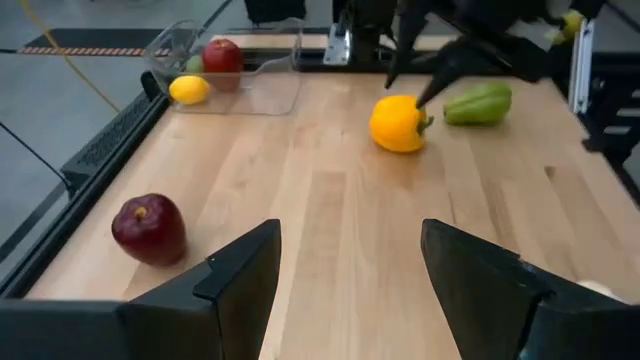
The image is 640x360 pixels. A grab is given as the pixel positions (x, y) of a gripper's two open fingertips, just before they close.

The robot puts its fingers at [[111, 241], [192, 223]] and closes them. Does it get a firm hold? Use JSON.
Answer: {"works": true}

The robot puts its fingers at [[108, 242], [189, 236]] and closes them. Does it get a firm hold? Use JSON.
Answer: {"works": true}

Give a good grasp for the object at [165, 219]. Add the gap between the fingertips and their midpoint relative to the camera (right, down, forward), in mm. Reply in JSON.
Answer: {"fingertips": [[113, 256], [189, 207]], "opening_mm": 90, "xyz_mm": [-187, 53, 357]}

